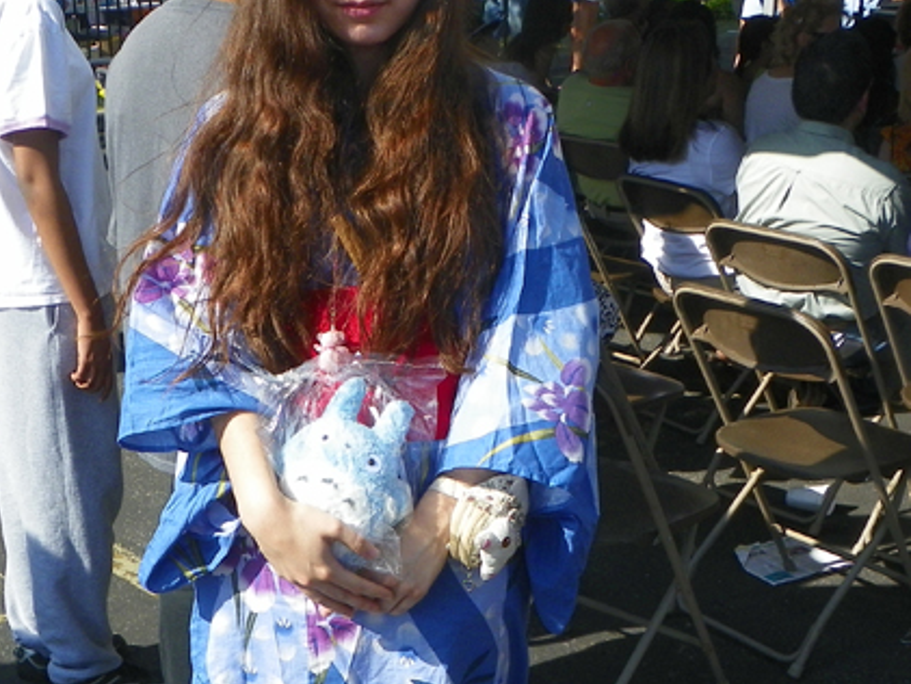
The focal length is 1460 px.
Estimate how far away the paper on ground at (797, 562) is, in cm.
418.4
